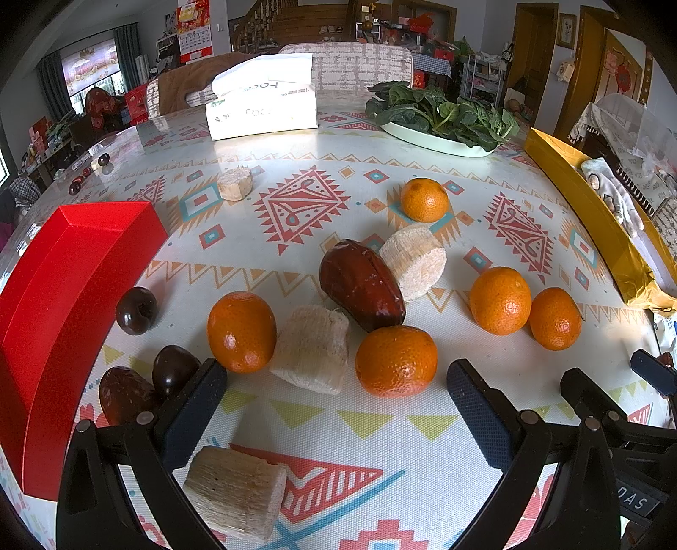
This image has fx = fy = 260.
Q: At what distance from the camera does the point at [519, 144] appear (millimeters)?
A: About 305 mm.
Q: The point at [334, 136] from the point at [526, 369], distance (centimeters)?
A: About 28.2 cm.
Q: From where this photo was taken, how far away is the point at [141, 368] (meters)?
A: About 0.106 m.
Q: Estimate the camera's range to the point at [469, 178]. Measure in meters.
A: About 0.213 m.
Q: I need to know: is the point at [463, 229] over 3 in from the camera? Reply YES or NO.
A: YES.
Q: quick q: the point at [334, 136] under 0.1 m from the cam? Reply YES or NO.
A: NO.
